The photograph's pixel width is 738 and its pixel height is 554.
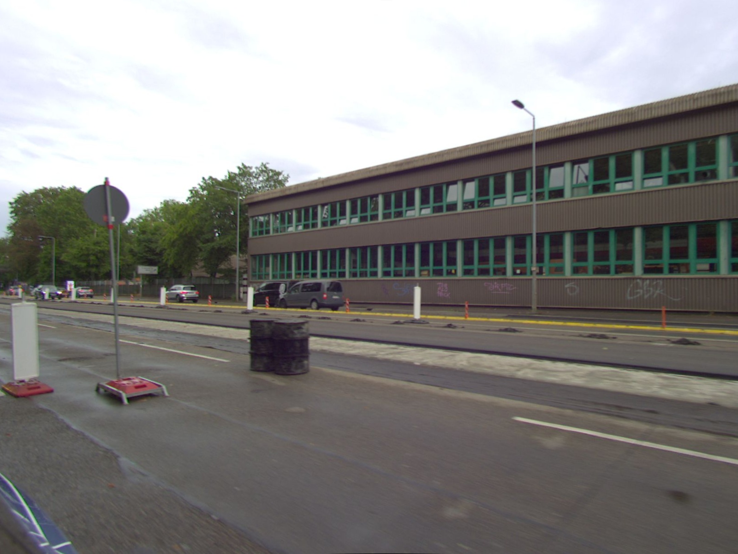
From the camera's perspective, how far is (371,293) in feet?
118

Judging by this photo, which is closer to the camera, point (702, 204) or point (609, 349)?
point (609, 349)

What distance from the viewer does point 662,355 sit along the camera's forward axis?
8505mm

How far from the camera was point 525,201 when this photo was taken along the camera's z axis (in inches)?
1169

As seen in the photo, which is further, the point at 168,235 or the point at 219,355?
the point at 168,235

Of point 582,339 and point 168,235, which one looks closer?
point 582,339

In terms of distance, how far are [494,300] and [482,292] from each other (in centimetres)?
100

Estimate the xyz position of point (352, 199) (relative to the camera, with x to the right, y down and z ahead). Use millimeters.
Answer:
(-1326, -6125, 37578)

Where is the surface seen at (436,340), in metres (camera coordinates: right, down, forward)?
(1.70, 1.56, 11.54)

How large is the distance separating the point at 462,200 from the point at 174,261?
3489 cm

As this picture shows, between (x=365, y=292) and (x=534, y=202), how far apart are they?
48.5ft

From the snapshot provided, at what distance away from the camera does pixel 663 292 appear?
72.8 feet

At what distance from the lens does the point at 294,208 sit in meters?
42.7

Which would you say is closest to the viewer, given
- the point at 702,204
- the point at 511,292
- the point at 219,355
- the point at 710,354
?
the point at 710,354

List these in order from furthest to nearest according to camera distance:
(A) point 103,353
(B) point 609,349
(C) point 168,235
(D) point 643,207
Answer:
(C) point 168,235, (D) point 643,207, (A) point 103,353, (B) point 609,349

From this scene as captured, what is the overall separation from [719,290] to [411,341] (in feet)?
58.0

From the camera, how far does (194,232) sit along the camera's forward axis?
49554 mm

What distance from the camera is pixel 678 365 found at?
762 cm

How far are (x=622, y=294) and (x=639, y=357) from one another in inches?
681

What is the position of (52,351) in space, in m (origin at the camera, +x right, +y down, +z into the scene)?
(-8.05, 1.82, 12.10)

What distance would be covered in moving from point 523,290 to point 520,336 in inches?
645

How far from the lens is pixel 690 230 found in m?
21.6

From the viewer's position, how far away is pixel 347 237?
3798cm
